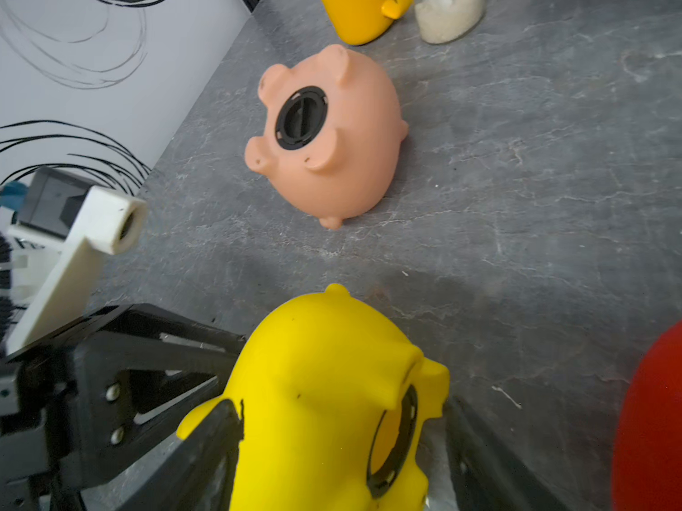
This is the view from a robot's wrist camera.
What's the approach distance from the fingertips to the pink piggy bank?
4.7 inches

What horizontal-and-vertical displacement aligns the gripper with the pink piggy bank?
left by 0.1 inches; up by 2.1 inches

